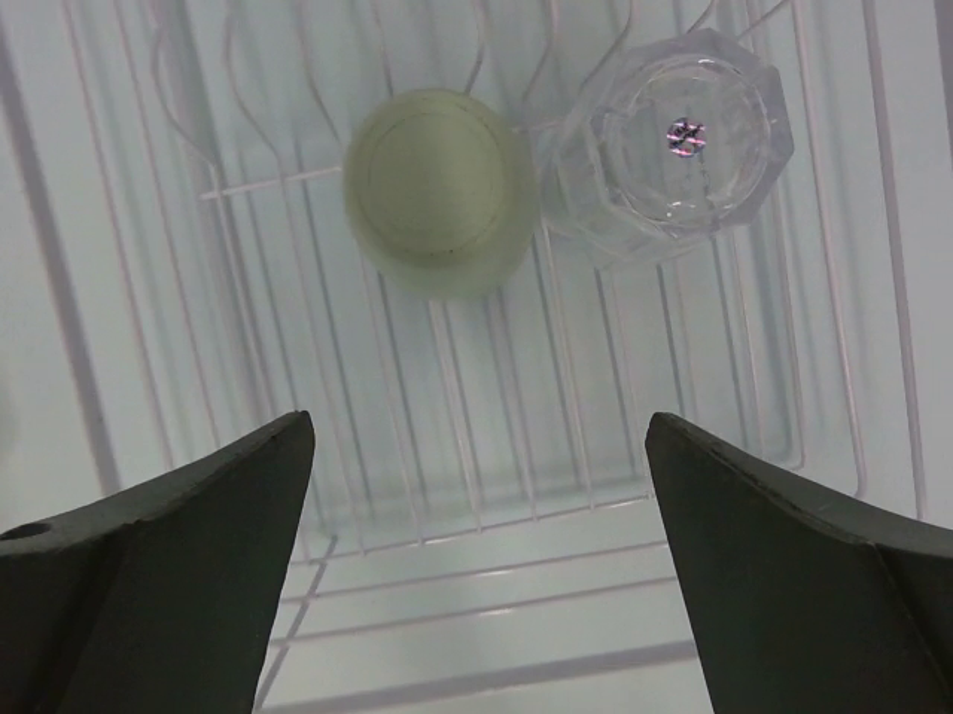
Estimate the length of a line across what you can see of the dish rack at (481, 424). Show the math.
Physical size ≈ 44.5 cm
Edges: (70, 358), (910, 345)
Size in pixels = sqrt((910 - 70)^2 + (358 - 345)^2) = 840 px
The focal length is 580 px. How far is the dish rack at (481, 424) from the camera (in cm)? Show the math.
Distance = focal length * physical size / size in pixels = 580 * 44.5 / 840 = 30.7 cm
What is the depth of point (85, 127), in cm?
30.2
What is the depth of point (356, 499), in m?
0.315
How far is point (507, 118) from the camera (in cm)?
29.2
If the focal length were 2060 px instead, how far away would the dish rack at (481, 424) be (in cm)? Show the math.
Distance = focal length * physical size / size in pixels = 2060 * 44.5 / 840 = 109.1 cm
